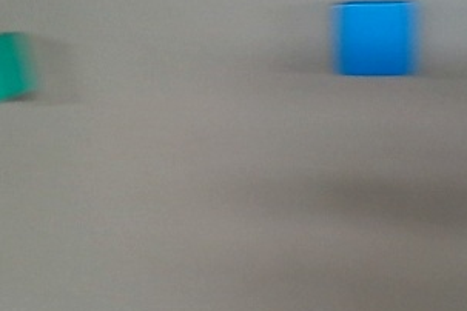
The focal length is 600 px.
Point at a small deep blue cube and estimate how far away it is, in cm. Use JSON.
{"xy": [375, 36], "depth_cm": 40.1}
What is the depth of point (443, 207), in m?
0.481
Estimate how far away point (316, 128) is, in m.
0.477
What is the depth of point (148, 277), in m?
0.549
